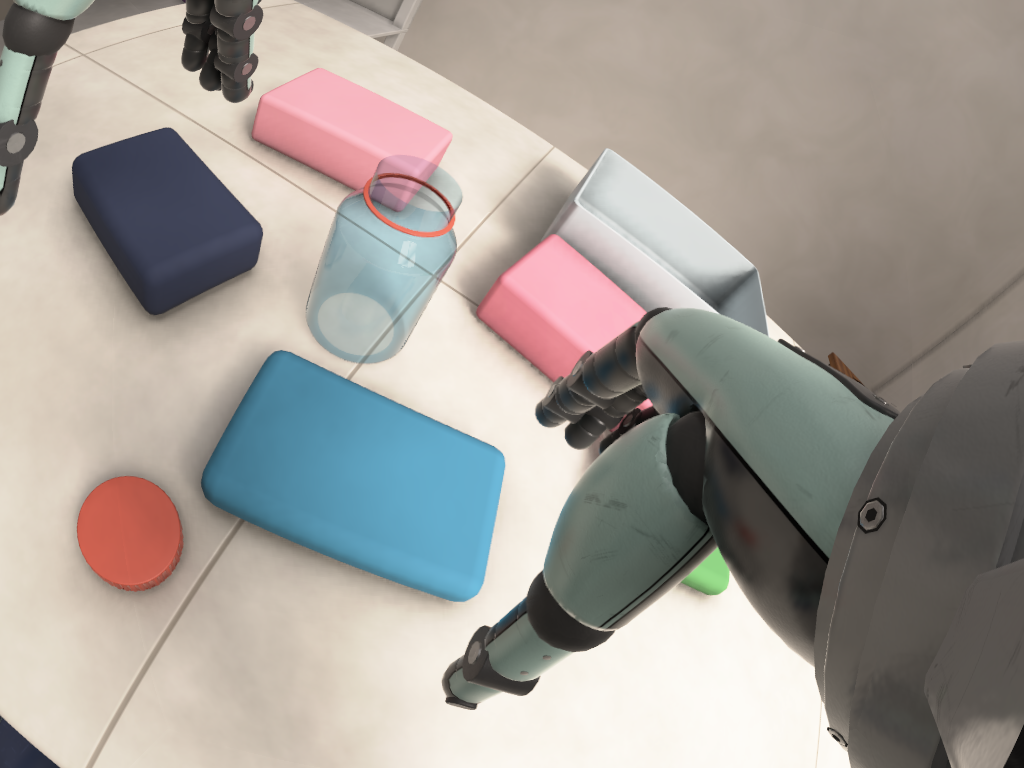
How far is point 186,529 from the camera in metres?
0.26

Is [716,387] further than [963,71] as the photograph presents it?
No

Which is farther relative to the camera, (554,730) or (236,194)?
(236,194)

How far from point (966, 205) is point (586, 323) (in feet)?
8.01

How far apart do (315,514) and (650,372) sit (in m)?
0.23

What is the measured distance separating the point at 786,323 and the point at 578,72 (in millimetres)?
1590

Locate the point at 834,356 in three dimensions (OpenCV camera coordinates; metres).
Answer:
(1.230, -0.105, 1.676)

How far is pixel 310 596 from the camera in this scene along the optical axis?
0.28m

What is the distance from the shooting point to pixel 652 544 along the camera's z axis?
85mm

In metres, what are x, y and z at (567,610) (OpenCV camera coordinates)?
(0.012, 0.047, 0.098)

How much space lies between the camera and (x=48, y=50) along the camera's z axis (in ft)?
0.24

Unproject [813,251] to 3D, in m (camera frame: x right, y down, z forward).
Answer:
(1.421, -0.625, 2.060)

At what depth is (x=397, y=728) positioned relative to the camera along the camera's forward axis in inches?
9.97

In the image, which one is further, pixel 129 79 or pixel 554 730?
pixel 129 79

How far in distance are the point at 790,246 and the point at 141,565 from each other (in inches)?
99.24

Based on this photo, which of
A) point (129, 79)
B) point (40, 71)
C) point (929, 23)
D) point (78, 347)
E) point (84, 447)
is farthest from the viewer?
point (929, 23)

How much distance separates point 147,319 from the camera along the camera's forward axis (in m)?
0.31

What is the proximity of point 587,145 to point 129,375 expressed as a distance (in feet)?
7.26

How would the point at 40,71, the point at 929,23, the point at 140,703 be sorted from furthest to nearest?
the point at 929,23 > the point at 140,703 > the point at 40,71

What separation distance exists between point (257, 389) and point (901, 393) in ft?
9.60

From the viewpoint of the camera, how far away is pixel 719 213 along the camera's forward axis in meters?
2.12

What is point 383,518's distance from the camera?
0.29 meters

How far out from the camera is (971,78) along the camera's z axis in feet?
4.05
